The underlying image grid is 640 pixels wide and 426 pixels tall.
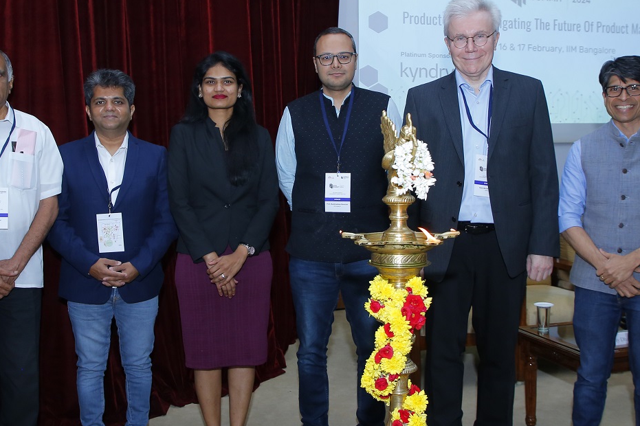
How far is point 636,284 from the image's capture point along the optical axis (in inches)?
103

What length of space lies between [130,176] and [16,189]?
43cm

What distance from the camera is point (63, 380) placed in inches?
129

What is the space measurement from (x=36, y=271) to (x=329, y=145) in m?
1.21

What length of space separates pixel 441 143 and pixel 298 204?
60cm

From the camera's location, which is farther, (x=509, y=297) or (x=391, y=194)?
(x=509, y=297)

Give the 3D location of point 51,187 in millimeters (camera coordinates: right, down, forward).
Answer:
(-1013, -96, 2661)

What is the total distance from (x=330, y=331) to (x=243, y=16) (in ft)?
6.73

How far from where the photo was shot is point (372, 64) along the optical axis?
15.5ft

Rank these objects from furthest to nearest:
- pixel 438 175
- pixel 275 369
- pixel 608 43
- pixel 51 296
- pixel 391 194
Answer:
pixel 608 43 → pixel 275 369 → pixel 51 296 → pixel 438 175 → pixel 391 194

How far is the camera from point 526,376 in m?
3.49

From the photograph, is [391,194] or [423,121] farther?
[423,121]

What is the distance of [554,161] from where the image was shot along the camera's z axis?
105 inches

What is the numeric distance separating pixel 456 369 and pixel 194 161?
4.13ft

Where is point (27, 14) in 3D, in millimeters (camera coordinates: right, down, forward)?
(-1279, -872, 3094)

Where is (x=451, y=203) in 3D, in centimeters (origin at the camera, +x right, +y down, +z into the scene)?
(46, -3, 260)

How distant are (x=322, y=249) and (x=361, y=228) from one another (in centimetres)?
17

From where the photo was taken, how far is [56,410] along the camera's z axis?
3.26 m

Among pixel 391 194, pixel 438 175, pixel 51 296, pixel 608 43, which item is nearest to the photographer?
pixel 391 194

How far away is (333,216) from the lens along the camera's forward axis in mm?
2789

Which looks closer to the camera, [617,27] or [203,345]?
[203,345]

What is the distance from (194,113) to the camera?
9.14 ft

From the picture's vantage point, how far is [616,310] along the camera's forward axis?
8.92ft
